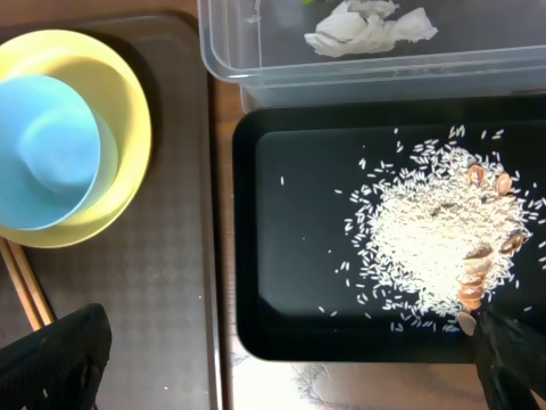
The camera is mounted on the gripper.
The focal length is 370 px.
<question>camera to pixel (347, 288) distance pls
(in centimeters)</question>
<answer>30.3 cm</answer>
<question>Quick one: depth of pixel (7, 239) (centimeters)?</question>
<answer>34.5 cm</answer>
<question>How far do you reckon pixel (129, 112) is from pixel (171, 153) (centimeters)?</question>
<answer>5.1 cm</answer>
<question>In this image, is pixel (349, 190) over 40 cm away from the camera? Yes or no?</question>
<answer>no</answer>
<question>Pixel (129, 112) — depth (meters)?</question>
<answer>0.326 m</answer>
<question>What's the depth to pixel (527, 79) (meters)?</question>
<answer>0.248 m</answer>
